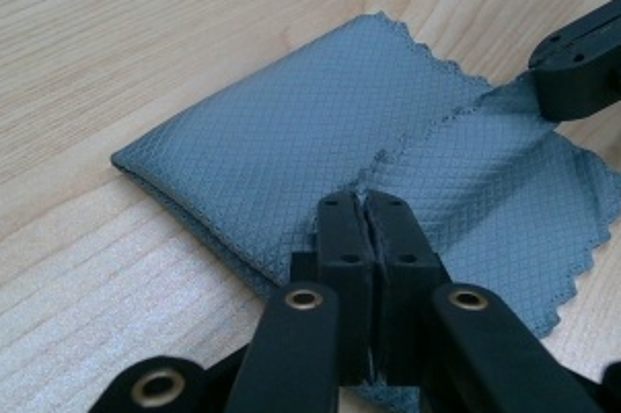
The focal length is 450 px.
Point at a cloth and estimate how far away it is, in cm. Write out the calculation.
Location: (360, 116)
Endpoints: (200, 103), (589, 266)
Span in pixels = √((589 - 200)² + (266 - 103)²) = 422 px
Physical span ≈ 12.9 cm
Depth = focal length × physical span / span in pixels = 450 × 12.9 / 422 = 13.8 cm
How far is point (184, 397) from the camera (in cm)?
5.6
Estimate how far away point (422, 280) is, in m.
0.075
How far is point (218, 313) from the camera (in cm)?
11.7
